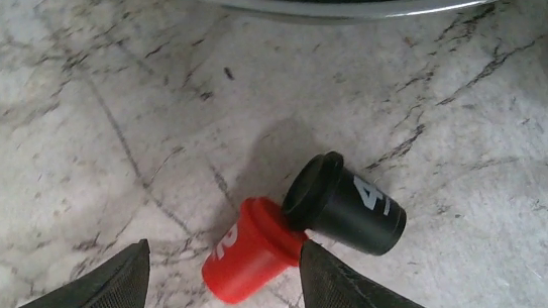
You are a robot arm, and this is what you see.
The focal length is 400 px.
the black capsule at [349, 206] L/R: Right.
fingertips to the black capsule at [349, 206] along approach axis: 0.016m.
